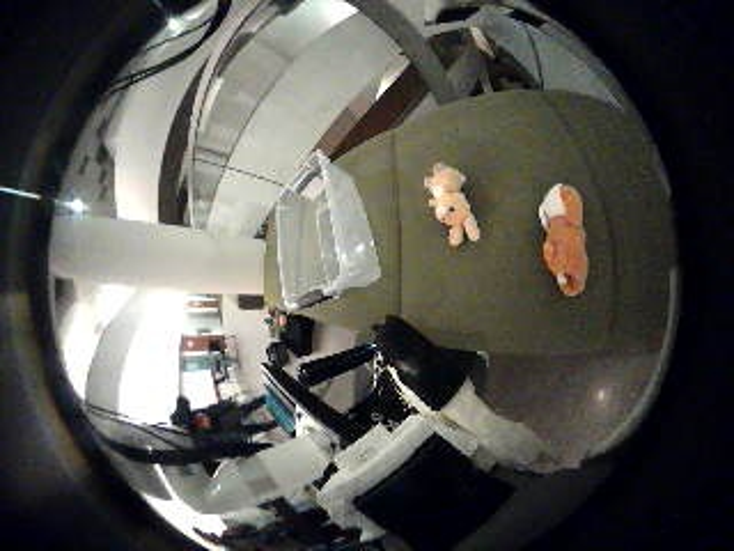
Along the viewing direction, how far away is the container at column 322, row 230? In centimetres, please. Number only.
72.7
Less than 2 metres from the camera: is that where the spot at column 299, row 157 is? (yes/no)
no
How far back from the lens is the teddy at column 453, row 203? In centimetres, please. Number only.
31.8
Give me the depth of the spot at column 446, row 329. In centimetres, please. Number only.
38.7
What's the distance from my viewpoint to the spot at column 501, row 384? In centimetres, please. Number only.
58.2
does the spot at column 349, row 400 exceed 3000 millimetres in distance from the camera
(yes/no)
no
